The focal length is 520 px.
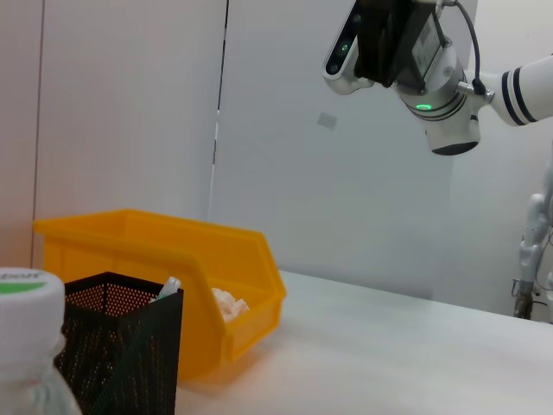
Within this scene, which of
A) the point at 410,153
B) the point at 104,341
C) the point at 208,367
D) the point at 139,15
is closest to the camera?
the point at 104,341

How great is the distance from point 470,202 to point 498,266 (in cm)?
30.9

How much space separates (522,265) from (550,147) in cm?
51.9

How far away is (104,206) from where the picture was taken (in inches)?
26.86

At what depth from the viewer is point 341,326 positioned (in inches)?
26.15

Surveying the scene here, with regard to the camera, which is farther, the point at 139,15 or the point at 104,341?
the point at 139,15

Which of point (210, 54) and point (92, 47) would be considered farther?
point (210, 54)

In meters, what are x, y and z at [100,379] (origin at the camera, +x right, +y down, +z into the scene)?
(-0.104, 0.105, 0.326)

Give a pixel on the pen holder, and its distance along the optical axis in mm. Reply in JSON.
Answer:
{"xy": [122, 345], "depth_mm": 325}

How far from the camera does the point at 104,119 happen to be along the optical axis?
25.92 inches

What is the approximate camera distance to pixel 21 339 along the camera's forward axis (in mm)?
137

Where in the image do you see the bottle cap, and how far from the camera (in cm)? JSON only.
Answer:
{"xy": [25, 293], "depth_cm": 14.0}

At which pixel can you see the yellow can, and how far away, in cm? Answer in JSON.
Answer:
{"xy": [174, 251], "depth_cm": 45.1}

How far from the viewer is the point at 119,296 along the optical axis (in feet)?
1.332

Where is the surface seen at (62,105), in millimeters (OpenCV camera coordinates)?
(-231, -117, 591)

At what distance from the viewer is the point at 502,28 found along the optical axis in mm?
2271

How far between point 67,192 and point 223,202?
1.178ft

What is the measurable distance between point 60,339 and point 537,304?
237.6 cm

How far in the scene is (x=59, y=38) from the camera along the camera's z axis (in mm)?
571

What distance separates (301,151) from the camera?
2.918 feet

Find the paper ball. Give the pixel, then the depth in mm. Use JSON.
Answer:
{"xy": [227, 301], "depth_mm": 531}
